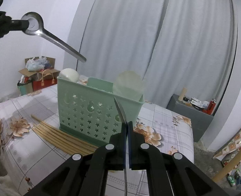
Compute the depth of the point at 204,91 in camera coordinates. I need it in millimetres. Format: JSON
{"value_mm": 1100}

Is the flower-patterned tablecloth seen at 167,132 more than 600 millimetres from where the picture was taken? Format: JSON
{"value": false}

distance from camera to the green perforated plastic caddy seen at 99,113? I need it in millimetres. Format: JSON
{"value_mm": 202}

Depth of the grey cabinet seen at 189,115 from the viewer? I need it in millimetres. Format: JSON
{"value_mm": 937}

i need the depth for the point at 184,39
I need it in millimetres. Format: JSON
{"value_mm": 956}

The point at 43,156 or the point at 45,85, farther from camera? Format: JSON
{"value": "point at 45,85"}

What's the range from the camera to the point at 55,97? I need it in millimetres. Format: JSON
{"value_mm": 386}

